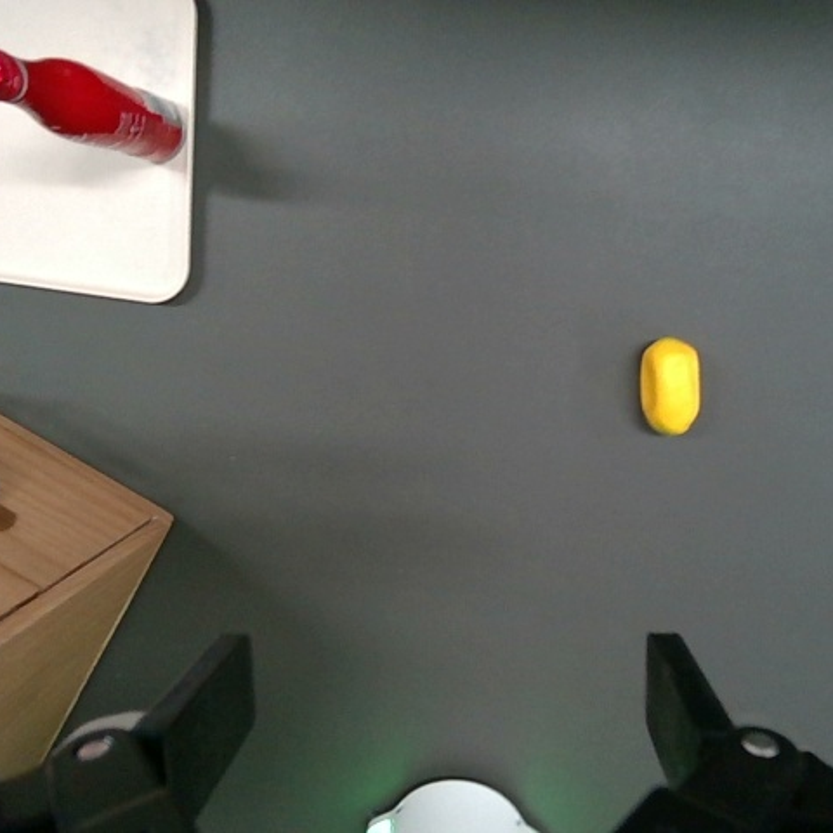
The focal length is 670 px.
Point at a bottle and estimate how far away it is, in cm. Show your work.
Pixel: (84, 104)
Edges: (55, 133), (82, 65)
Span in the image = sqrt((82 - 55)**2 + (133 - 65)**2) = 73 px
True span ~ 4.8 cm
Distance = focal length * true span / span in the image = 670 * 4.8 / 73 = 44.1 cm
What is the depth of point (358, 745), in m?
0.691
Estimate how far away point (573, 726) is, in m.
0.676
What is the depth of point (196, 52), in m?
0.542
